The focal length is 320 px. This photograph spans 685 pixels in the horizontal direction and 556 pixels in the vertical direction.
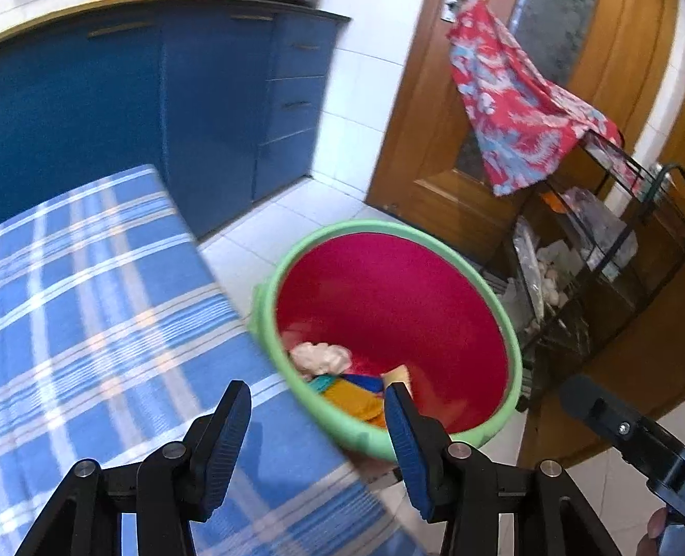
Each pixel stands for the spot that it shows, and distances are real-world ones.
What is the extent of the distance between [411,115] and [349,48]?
0.372m

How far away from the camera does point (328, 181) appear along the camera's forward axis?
1.441m

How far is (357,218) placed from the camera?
131.6 cm

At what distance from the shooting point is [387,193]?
131.2 centimetres

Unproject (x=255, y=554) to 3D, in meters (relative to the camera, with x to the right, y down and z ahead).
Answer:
(-0.040, 0.134, 0.107)

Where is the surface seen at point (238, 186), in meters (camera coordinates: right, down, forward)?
(-0.352, -0.322, 1.024)

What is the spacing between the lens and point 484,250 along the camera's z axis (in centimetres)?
121.8

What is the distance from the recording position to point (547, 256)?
87.1 centimetres

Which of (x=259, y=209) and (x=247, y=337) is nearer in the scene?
(x=247, y=337)

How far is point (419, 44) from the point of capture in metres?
0.879

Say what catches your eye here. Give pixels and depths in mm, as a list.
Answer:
- blue plaid cloth (68, 314): 167 mm
- wooden door (430, 133): 1072 mm
- red floral cloth (509, 98): 706 mm

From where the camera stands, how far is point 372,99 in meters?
1.118

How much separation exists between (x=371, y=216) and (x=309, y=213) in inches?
10.54

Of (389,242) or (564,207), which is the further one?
(564,207)

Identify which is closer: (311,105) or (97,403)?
(97,403)

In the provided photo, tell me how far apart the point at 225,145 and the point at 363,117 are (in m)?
0.599

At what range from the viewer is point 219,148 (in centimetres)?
84.2

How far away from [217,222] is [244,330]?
0.934 meters
